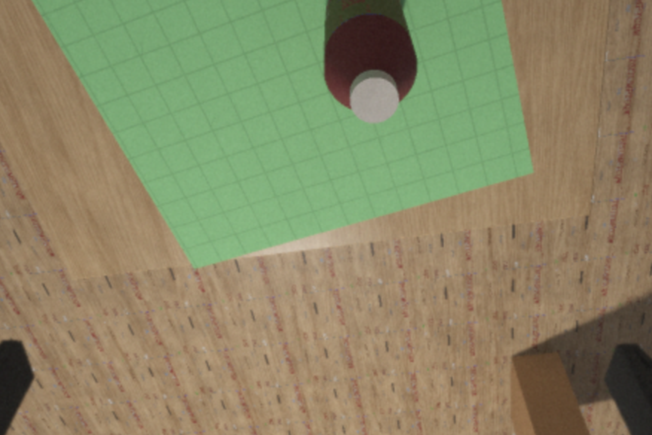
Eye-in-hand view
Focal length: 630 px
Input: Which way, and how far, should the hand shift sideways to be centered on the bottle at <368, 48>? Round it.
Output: right by 3cm
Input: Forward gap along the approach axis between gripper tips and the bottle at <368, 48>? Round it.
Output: 32cm
